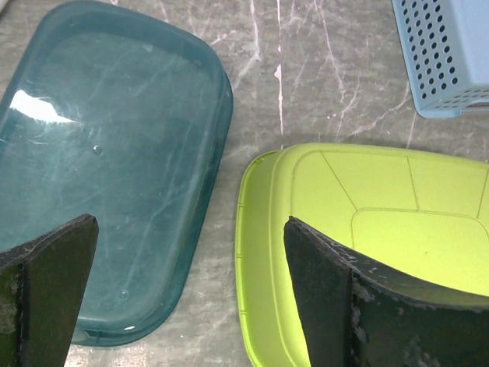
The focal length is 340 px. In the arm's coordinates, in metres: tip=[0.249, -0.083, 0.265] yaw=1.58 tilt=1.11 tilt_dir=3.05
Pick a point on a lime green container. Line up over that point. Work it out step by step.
Lime green container: pixel (427, 210)
Where the gripper would land: (154, 242)
Gap right in the image ≈ 0.296 m
Gap up in the image ≈ 0.036 m
Image right, in the arm's axes = (cos(yaw), sin(yaw)) = (cos(1.58), sin(1.58)) = (-0.009, 1.000)
Image up, in the arm's axes = (-sin(yaw), cos(yaw)) = (-1.000, -0.009)
Move = gap right × image right + gap up × image up = 0.296 × (-0.009, 1.000) + 0.036 × (-1.000, -0.009) = (-0.039, 0.296) m
Target = tip + move = (0.249, -0.083) + (-0.039, 0.296) = (0.210, 0.213) m
Distance to move = √((-0.039)² + 0.296²) = 0.299 m
Already lined up (within 0.02 m)? 0.299 ≥ 0.02, so no
